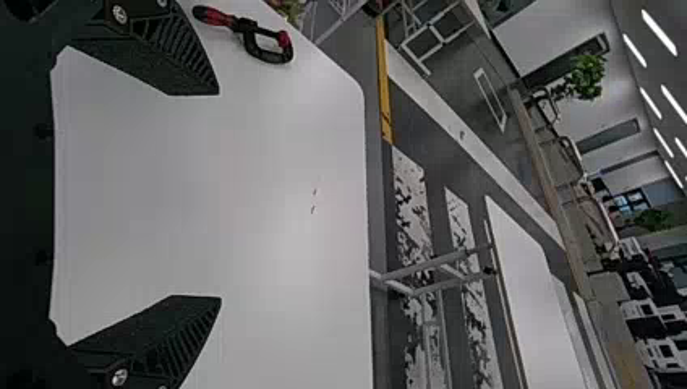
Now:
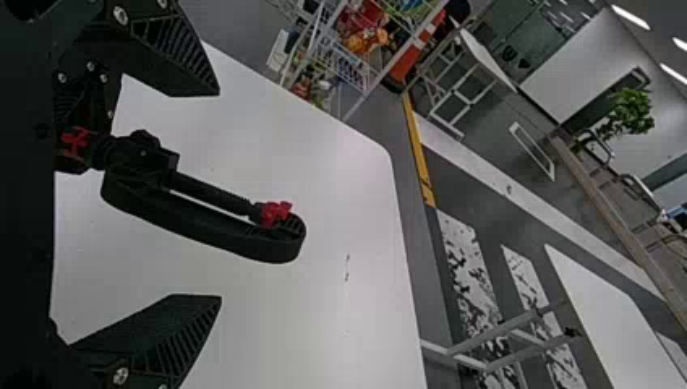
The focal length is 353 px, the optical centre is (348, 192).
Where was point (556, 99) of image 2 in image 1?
[523, 51]
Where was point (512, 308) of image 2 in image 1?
[444, 245]
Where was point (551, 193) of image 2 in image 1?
[497, 144]
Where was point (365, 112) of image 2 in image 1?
[340, 36]
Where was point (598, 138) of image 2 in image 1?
[551, 97]
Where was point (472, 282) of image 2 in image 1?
[413, 218]
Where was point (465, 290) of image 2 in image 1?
[406, 225]
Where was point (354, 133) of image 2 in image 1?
[327, 60]
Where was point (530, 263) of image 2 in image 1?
[466, 206]
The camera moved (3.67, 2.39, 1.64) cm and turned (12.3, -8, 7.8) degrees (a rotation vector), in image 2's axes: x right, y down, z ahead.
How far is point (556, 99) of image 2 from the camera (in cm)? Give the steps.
Same point in image 1: (523, 51)
Lens distortion: small
Corrected for the turn = (523, 51) rotated by (-12.3, 8, -7.8) degrees = (558, 100)
Parallax in x = 558 − 556 = 2 px, too small to triangulate
Estimated depth ≈ 748.0 cm
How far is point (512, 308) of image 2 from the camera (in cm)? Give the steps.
Same point in image 1: (444, 245)
Lens distortion: small
Corrected for the turn = (444, 245) rotated by (-12.3, 8, -7.8) degrees = (519, 312)
Parallax in x = 519 − 512 = 7 px, too small to triangulate
Estimated depth ≈ 229.7 cm
